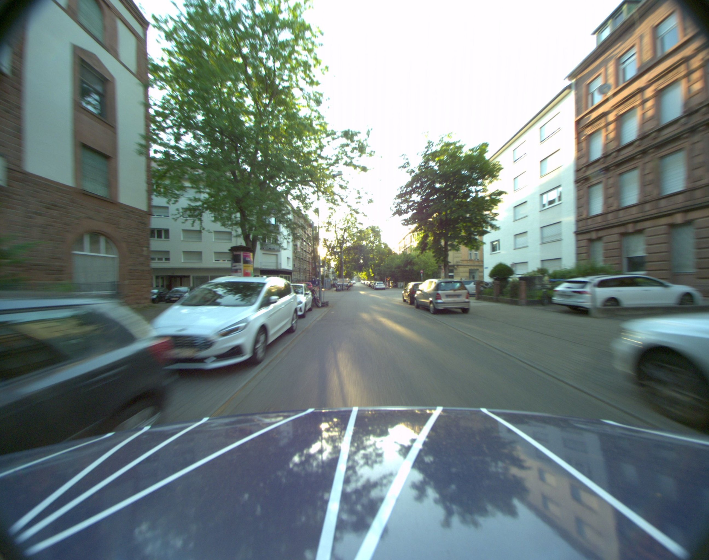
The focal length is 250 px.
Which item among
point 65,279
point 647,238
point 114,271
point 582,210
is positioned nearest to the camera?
point 65,279

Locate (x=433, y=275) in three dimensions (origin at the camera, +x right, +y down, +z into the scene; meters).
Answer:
(15.74, -1.43, 50.12)

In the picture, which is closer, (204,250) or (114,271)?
(114,271)

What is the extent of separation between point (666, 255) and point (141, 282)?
27005mm

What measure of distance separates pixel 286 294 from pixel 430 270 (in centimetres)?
3863

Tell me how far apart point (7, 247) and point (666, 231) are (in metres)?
23.7

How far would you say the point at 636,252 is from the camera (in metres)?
13.9

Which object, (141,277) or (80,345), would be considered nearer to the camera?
(80,345)

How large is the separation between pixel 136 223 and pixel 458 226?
1860cm

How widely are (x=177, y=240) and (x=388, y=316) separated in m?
31.5

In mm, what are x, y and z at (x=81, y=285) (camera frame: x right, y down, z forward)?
(-11843, 130, 10747)

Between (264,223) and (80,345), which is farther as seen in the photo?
(264,223)

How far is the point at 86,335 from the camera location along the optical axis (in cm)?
183

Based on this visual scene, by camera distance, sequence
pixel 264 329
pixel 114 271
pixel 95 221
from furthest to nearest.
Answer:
pixel 114 271
pixel 95 221
pixel 264 329

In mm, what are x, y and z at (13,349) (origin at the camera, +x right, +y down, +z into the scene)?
(-1982, 385, 1441)

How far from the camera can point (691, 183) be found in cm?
1141

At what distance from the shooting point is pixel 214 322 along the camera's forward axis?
4246 mm

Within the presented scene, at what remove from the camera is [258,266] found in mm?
34158

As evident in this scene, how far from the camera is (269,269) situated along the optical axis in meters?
33.8

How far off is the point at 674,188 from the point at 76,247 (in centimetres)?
2799

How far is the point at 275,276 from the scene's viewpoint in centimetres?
4054

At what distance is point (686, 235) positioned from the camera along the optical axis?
463 inches

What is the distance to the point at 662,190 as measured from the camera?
12.6 m
